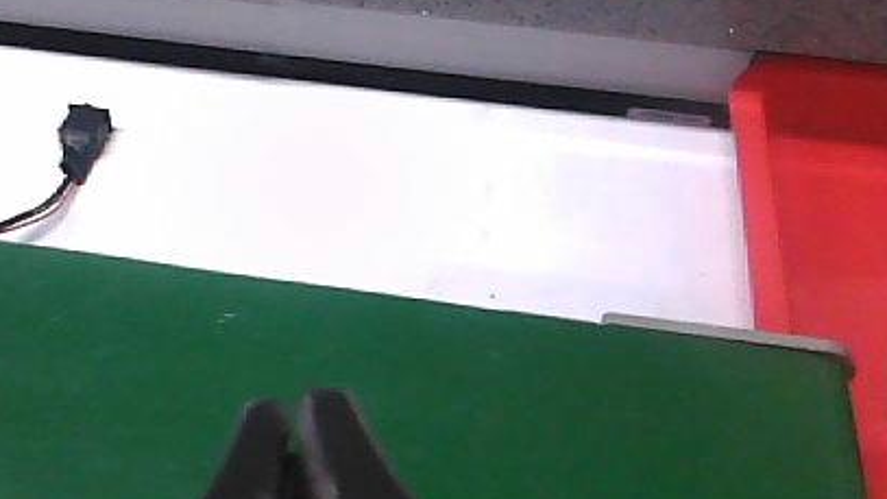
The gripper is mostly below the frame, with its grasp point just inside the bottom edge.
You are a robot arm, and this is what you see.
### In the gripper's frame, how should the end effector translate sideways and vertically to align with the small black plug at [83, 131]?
left 10.2 cm, down 8.2 cm

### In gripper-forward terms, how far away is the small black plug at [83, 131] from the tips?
38.6 cm

